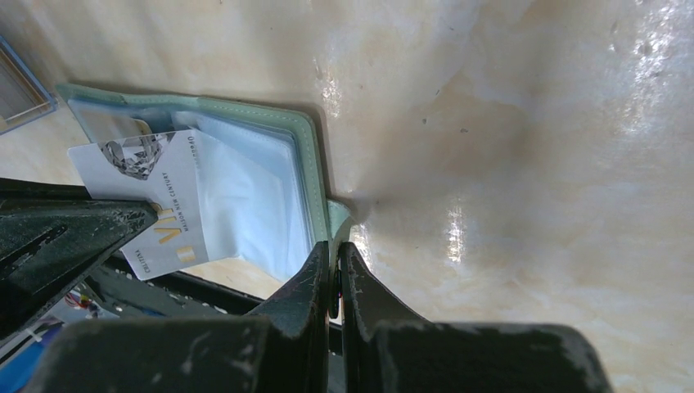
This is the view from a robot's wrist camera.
teleop check: sideways distance from claw to the pale whitish card? A rough figure will do.
Left by 4 in.

